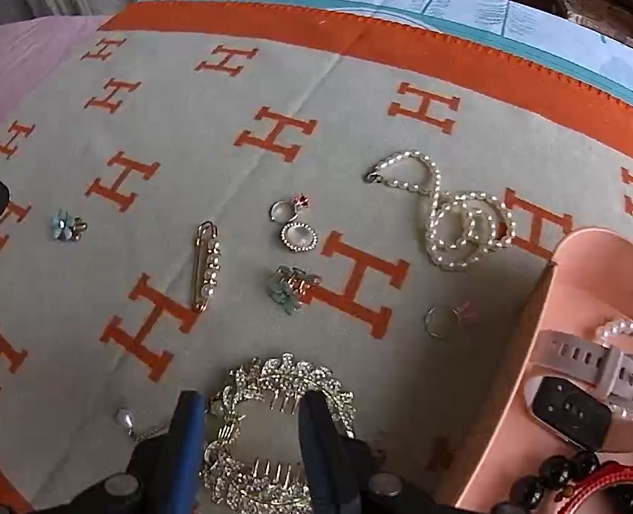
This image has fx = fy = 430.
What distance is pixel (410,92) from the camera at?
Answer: 29.1 centimeters
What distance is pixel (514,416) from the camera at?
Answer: 16.5 centimeters
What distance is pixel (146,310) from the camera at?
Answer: 21.0 centimeters
